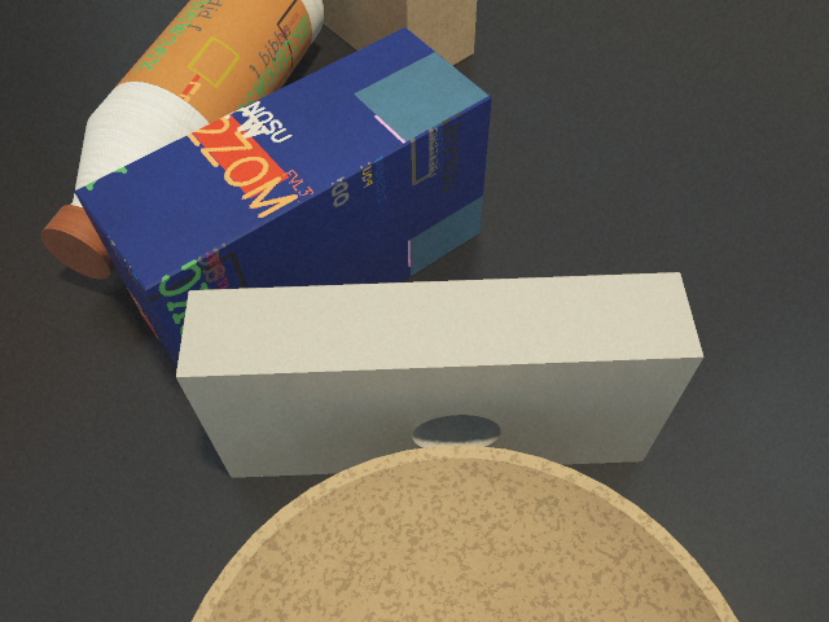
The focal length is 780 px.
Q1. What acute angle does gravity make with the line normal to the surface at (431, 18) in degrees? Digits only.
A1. 90

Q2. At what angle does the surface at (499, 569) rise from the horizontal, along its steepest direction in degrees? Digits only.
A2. 46

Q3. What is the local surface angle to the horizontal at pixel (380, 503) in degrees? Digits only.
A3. 54

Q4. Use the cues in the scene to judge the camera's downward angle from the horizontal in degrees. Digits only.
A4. 56

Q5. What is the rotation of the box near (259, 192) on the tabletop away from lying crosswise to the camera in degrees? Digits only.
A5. 38

